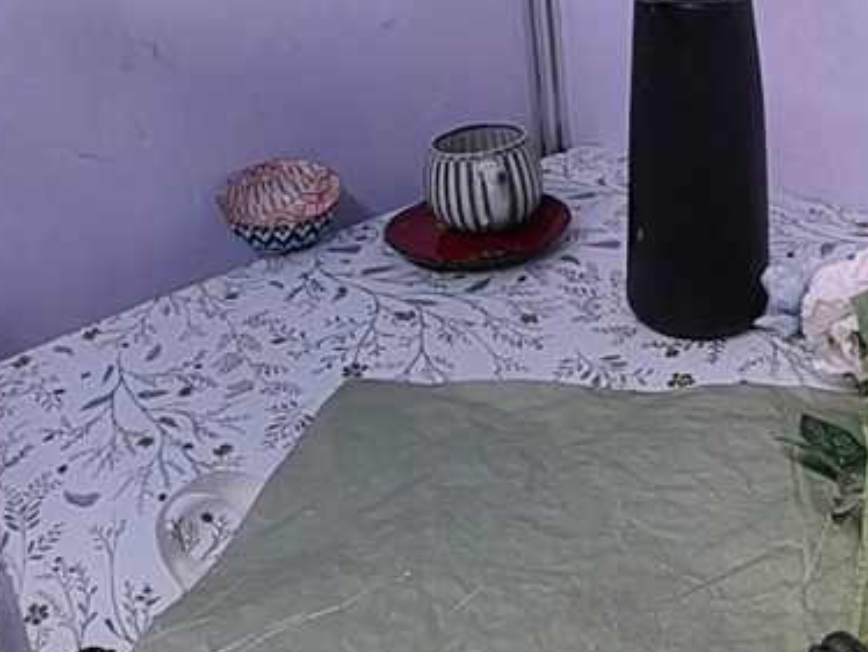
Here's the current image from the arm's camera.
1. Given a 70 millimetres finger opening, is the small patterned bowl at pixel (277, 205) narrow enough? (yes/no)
no
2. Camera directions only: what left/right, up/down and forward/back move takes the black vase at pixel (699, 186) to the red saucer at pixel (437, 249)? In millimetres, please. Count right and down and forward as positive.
[-158, 27, 202]
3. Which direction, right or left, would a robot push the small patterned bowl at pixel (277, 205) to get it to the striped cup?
right
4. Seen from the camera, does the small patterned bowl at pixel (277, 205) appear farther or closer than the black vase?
farther
